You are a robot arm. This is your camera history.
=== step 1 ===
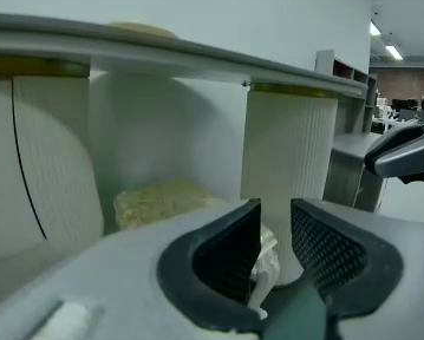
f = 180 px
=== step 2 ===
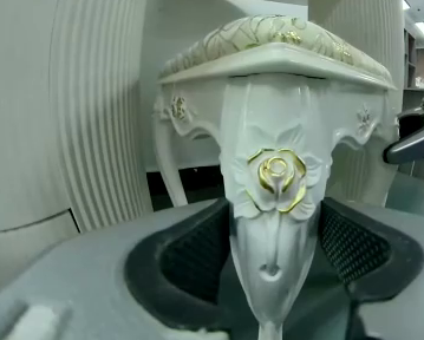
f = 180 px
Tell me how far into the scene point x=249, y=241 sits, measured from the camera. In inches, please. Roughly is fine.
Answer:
Roughly 4 inches.
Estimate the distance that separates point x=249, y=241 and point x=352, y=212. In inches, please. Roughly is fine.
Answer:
Roughly 2 inches.
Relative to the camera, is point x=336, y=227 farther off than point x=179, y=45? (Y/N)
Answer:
N.
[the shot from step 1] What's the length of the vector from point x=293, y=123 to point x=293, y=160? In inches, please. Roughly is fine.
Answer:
Roughly 4 inches.
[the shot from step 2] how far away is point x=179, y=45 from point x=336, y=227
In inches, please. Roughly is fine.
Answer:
Roughly 26 inches.
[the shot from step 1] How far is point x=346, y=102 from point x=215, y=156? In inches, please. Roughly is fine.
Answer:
Roughly 46 inches.
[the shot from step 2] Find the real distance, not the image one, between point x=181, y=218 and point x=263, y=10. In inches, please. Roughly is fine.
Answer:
Roughly 31 inches.
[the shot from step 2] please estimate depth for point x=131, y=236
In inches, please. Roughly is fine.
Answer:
Roughly 3 inches.
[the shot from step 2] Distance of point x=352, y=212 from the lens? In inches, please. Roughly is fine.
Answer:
Roughly 3 inches.
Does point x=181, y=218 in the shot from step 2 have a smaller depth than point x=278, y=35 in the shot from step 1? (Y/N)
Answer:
Y.
